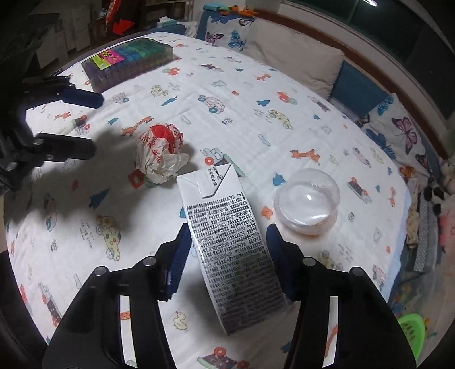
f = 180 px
will need to grip the white milk carton, how wide is it
No need to be exact. 39 mm, roughly.
